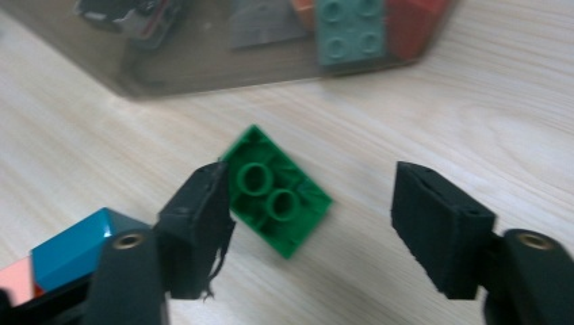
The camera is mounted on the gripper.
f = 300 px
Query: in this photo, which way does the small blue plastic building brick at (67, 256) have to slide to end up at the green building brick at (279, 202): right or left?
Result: right
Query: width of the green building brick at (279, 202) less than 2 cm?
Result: nope
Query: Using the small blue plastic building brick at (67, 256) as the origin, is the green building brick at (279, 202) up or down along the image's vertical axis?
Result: up
